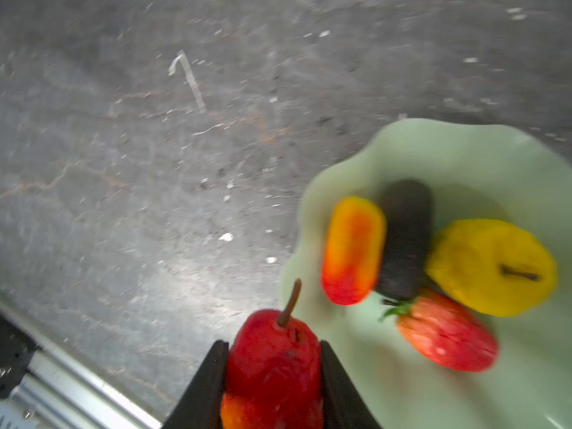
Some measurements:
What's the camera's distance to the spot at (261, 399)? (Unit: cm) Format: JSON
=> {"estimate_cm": 6.9}
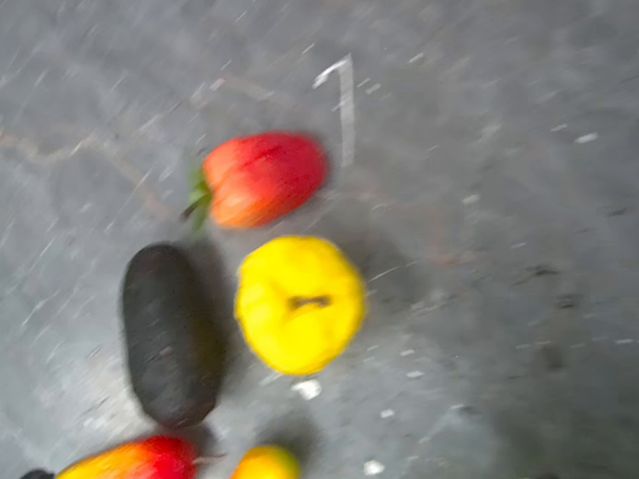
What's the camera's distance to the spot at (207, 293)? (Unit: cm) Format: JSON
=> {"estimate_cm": 28.4}
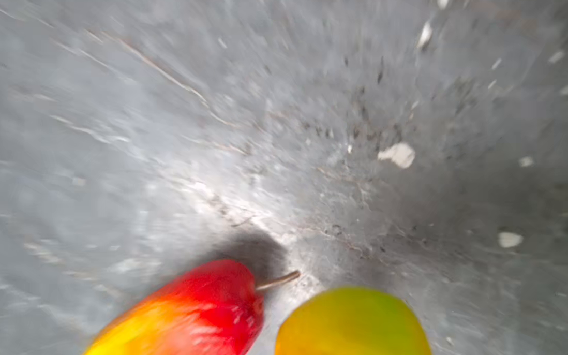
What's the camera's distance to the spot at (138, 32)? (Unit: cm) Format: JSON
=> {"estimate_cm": 14.7}
